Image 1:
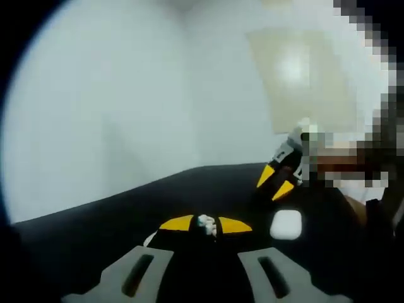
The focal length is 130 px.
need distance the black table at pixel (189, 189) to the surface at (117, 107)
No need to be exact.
445 mm
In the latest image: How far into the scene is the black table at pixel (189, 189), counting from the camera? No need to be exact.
420 mm
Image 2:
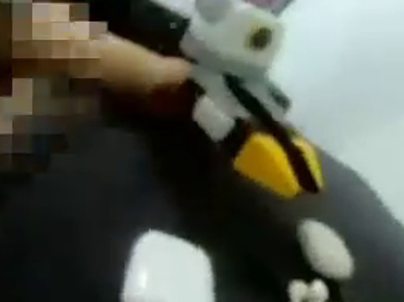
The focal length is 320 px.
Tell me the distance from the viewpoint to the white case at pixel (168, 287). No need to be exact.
134 mm
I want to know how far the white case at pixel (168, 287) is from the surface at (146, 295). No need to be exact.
11 mm
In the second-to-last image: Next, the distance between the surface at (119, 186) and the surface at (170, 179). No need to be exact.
252 mm
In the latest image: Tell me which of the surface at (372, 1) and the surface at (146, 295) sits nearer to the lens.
The surface at (146, 295)
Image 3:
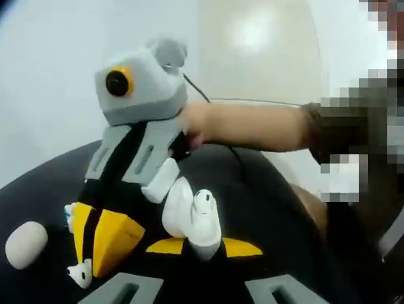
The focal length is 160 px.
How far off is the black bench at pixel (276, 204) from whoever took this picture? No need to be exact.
164 mm
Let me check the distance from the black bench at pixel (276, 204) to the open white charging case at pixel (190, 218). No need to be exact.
113 mm
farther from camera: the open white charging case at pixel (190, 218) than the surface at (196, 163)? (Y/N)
N
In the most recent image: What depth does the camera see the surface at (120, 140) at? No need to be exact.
129 mm
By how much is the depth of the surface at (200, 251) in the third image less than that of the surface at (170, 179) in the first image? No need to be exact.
543 mm
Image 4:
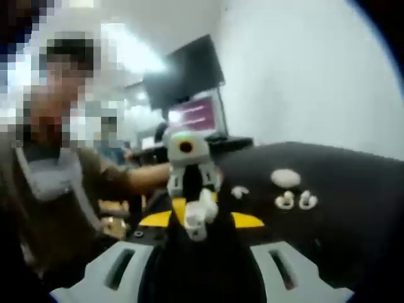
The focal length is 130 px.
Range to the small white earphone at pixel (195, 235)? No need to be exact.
120 mm
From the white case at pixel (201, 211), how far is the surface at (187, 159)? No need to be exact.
115 mm
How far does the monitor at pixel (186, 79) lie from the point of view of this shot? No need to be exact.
744 mm
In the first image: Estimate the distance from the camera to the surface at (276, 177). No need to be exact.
233 mm
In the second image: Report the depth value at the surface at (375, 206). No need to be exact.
615 mm
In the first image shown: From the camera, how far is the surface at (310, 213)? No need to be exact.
153 mm
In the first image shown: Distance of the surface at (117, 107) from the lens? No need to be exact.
440 mm
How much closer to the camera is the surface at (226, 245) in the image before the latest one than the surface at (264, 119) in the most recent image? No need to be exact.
903 mm
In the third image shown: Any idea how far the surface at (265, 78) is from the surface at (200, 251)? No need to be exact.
722 mm
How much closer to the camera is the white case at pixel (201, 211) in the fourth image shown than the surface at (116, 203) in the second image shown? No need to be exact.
68 mm
